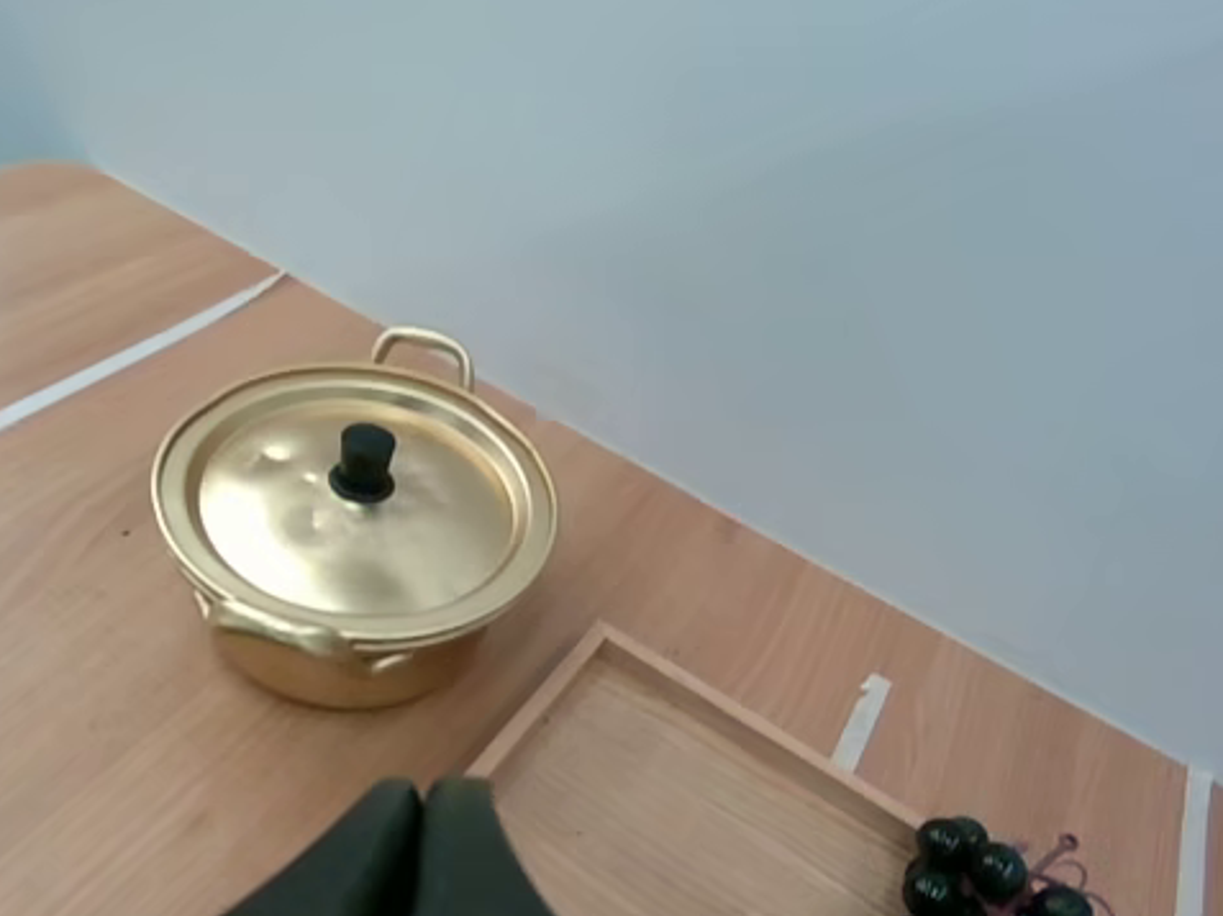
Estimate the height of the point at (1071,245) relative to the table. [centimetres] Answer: around 21.2 centimetres
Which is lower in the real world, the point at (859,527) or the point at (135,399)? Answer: the point at (135,399)
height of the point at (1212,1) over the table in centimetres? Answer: around 30.5 centimetres
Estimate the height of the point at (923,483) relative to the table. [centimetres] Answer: around 7.7 centimetres
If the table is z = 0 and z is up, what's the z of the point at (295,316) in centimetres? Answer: around 0.0 centimetres
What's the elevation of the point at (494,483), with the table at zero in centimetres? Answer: around 6.9 centimetres
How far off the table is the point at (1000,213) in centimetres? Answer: around 21.2 centimetres
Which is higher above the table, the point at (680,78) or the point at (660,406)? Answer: the point at (680,78)
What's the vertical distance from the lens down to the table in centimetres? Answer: around 35.9 centimetres
